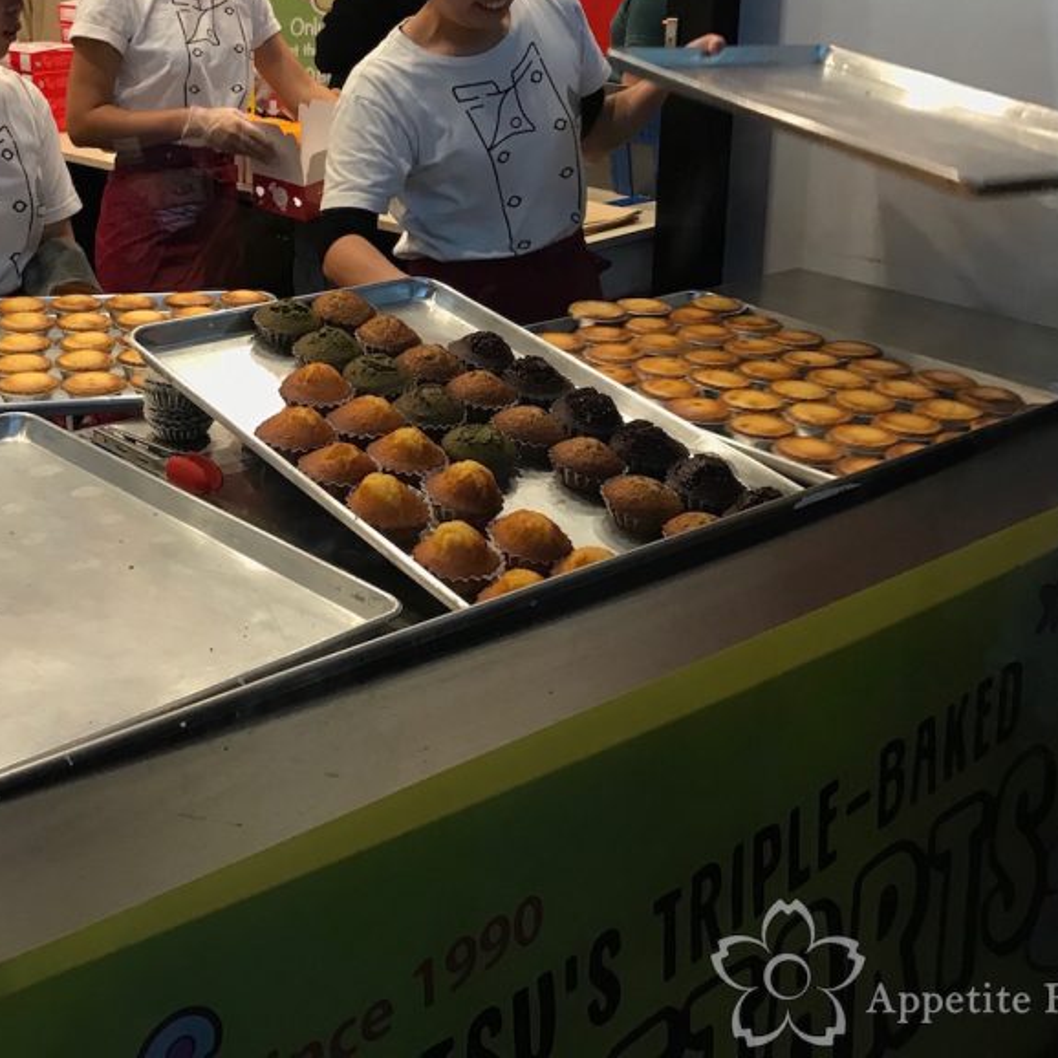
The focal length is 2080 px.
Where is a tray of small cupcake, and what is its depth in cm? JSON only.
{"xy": [454, 436], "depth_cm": 214.5}
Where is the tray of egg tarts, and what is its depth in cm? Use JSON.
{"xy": [784, 381], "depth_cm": 241.6}
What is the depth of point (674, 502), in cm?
203.0
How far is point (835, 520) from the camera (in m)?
2.01
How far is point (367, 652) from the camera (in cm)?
174.8
